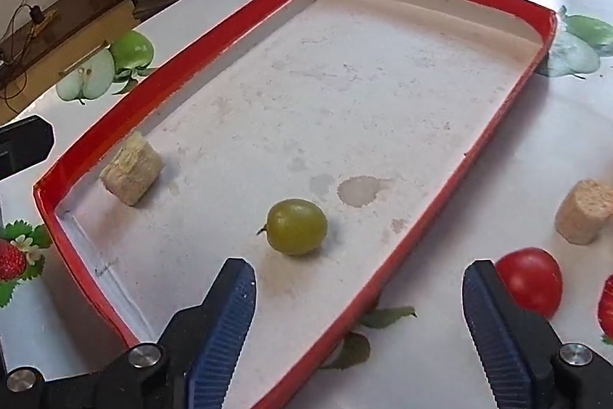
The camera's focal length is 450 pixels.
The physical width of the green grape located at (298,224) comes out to 3 cm.
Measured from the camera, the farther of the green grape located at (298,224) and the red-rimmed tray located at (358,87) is the red-rimmed tray.
